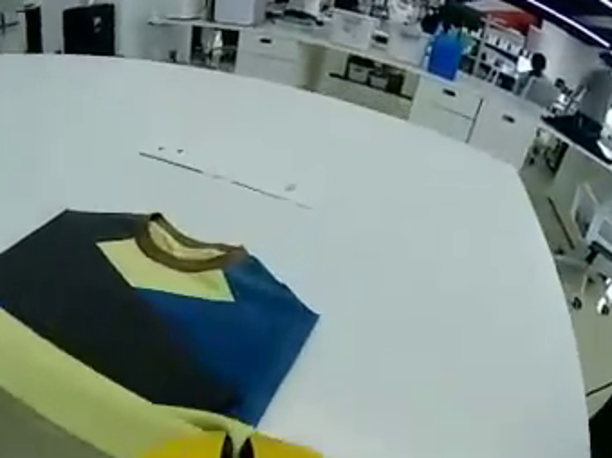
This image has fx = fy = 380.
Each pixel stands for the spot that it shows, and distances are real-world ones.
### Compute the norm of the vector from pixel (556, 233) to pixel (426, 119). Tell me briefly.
Around 1484 millimeters.

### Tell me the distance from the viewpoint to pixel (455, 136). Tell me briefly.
2176 millimeters from the camera.

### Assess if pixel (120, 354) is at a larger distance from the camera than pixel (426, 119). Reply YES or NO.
NO

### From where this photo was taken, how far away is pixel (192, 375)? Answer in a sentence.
Its depth is about 283 millimeters.

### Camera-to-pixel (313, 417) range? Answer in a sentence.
Its depth is about 285 millimeters.

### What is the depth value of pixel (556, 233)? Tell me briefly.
About 2571 millimeters.

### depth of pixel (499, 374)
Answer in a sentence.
I'd say 364 millimeters.

